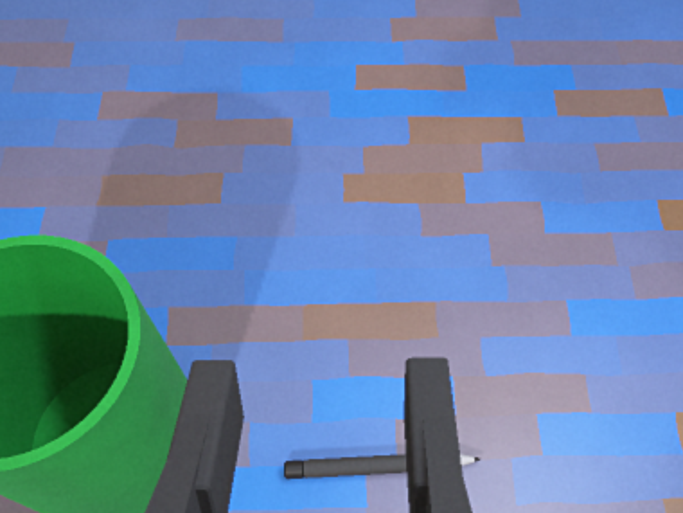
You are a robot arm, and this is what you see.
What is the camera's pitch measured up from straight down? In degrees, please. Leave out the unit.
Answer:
29
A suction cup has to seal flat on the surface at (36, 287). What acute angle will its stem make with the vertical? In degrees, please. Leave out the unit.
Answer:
90
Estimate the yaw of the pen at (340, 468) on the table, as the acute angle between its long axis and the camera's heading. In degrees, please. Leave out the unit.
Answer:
90
